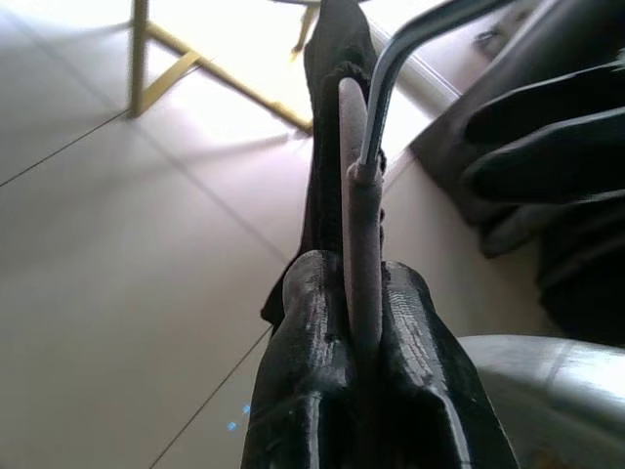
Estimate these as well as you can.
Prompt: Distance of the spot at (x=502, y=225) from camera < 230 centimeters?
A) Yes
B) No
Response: A

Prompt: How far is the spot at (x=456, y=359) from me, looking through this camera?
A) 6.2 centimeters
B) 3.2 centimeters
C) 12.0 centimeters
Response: A

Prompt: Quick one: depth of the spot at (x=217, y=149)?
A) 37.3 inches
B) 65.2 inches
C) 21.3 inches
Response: A

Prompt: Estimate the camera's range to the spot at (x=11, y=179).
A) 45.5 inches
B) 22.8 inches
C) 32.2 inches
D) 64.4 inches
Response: C

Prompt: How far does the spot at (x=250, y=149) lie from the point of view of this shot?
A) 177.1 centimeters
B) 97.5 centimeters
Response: B

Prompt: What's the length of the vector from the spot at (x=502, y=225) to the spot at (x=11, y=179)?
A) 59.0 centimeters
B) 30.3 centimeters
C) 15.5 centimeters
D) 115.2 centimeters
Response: D

